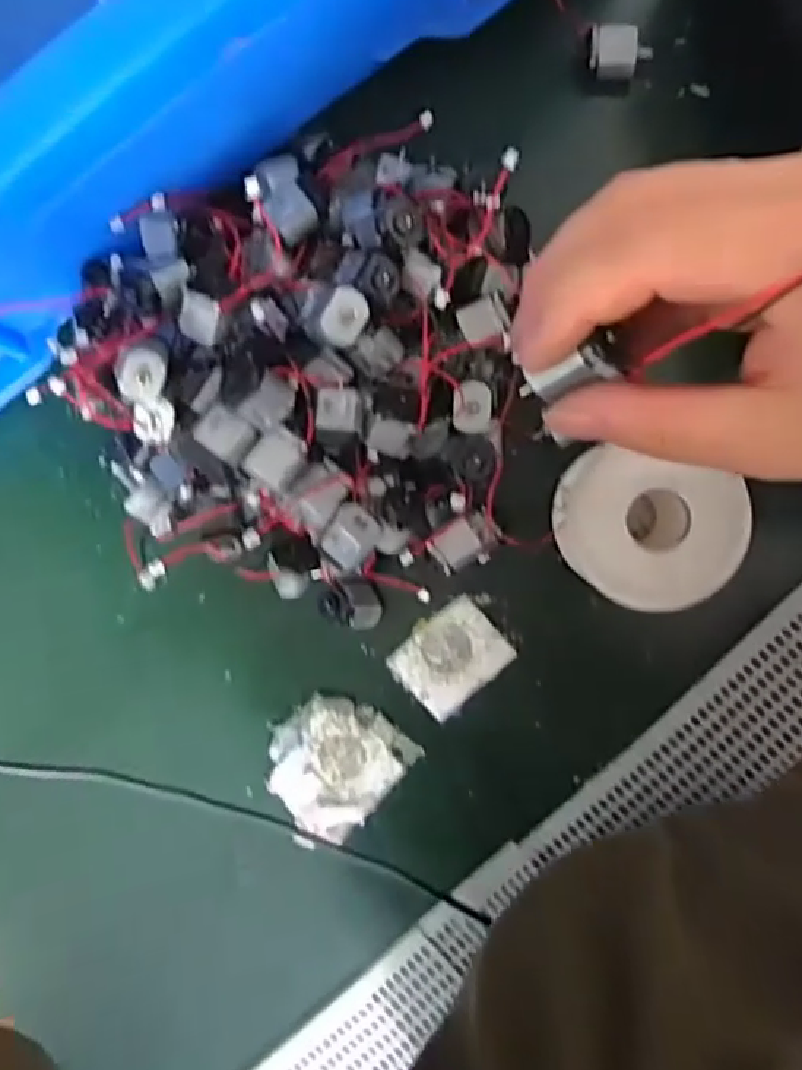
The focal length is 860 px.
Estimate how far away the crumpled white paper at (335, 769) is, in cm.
38.3
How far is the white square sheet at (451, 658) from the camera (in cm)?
37.5
